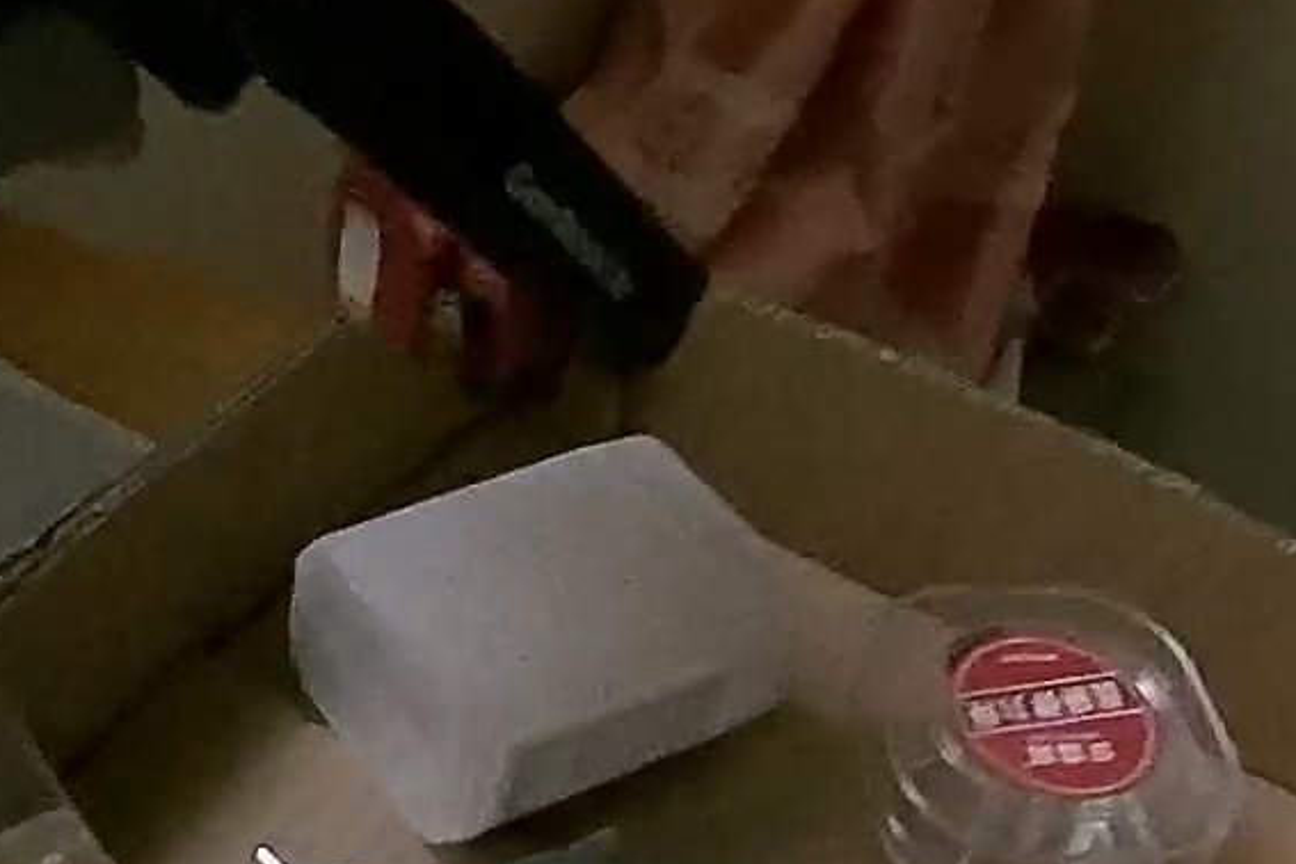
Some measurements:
If the robot picked up the red label, which horizontal direction would it need to carry it to reach the white plastic block seen at (x=538, y=634)? -> Left.
Does the white plastic block seen at (x=538, y=634) measure over 49 mm across? -> Yes.
